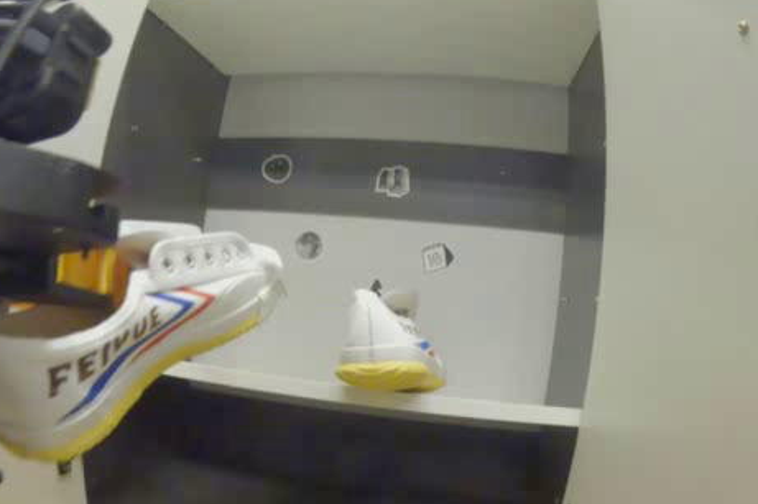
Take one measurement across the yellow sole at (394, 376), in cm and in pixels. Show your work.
Actual size ≈ 8.0 cm
Endpoints: (337, 376), (439, 376)
Size in pixels = 439 - 337 = 102 px
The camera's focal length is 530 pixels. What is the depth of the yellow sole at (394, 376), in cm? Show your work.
Depth = focal length * actual size / size in pixels = 530 * 8.0 / 102 = 41.6 cm
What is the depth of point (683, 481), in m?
0.203
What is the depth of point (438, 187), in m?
0.662
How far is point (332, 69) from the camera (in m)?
0.672
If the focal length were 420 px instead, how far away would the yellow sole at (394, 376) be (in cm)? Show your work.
Depth = focal length * actual size / size in pixels = 420 * 8.0 / 102 = 32.9 cm
